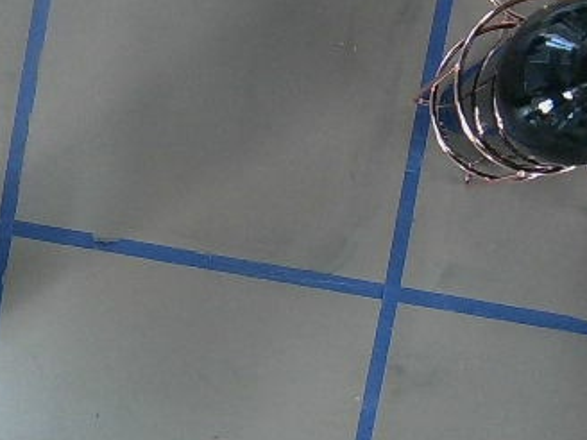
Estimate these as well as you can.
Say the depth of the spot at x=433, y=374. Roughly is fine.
0.52 meters
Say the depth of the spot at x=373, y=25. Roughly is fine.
0.52 meters
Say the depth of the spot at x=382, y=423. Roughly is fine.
0.52 meters
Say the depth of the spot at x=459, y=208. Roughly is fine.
0.52 meters
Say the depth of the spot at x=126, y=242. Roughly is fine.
0.51 meters
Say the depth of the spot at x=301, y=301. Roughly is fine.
0.52 meters
